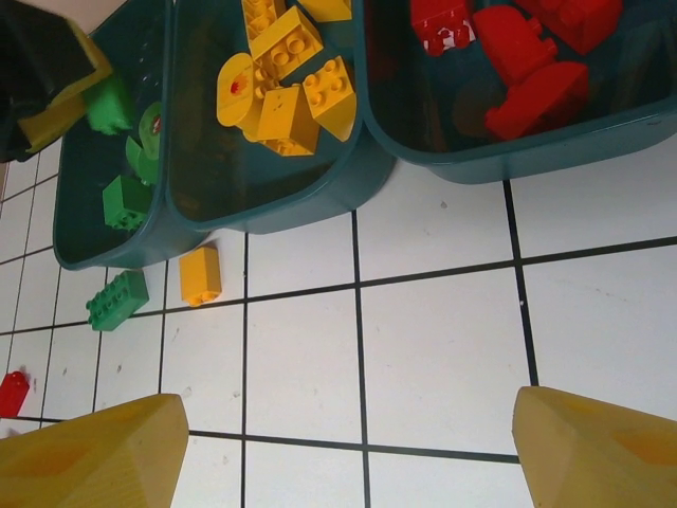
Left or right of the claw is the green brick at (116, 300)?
left

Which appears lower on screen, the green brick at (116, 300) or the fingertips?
the fingertips

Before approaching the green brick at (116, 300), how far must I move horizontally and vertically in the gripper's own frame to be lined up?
left by 0.208 metres / down by 0.133 metres

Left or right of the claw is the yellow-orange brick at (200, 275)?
left

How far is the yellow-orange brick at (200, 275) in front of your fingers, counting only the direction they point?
approx. 0.226 metres

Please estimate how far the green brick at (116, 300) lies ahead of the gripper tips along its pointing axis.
approx. 0.258 metres

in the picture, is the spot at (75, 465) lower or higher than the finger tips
lower

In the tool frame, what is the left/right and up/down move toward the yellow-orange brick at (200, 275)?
left by 0.114 metres / down by 0.090 metres

